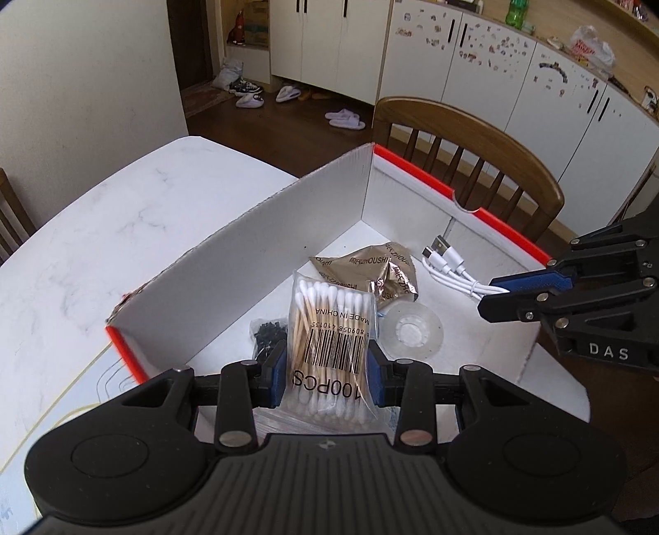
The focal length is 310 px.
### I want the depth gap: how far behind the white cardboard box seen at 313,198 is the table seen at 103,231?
2.8 in.

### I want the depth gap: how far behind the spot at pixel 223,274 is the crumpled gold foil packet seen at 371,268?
2.1 in.

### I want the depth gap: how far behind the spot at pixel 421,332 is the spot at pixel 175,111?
29.8 in.

